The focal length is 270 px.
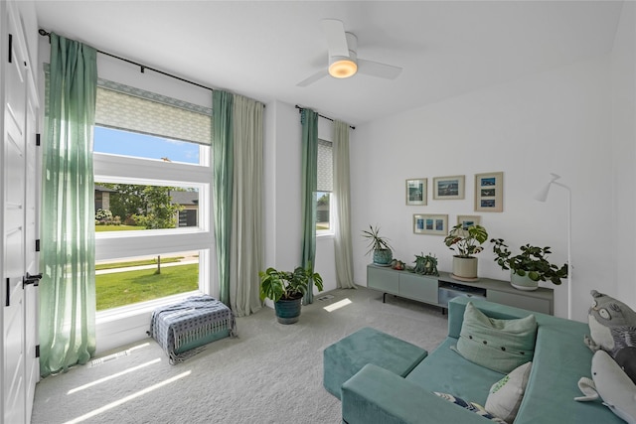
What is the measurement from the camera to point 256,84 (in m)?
3.10

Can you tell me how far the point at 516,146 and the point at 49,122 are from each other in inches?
180

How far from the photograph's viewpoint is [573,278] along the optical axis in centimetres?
275

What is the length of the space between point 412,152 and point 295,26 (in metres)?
2.53

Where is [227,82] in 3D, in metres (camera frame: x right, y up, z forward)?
(-1.04, 1.48, 3.05)

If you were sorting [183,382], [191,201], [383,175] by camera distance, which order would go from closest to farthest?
[183,382] → [191,201] → [383,175]

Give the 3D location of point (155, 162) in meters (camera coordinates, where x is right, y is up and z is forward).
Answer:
(-1.72, 0.52, 2.81)

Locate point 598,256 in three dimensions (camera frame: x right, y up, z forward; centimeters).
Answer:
(276, -44, 262)

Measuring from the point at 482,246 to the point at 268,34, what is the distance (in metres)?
3.31

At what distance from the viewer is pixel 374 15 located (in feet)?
6.64

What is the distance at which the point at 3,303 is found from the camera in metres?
0.91

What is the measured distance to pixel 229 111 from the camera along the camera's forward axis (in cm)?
323

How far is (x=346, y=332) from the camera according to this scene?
9.52ft

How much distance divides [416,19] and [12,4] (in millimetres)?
2350

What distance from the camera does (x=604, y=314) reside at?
126 cm

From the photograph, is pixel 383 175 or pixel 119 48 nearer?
pixel 119 48

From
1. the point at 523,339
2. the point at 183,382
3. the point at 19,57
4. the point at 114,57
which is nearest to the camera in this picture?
the point at 19,57

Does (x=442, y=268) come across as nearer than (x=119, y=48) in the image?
No

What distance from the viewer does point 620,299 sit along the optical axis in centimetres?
213

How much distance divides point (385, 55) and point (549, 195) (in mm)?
2320

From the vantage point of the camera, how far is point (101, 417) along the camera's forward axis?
1715 millimetres

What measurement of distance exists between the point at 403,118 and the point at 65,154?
399 centimetres

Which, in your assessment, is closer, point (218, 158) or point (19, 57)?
point (19, 57)
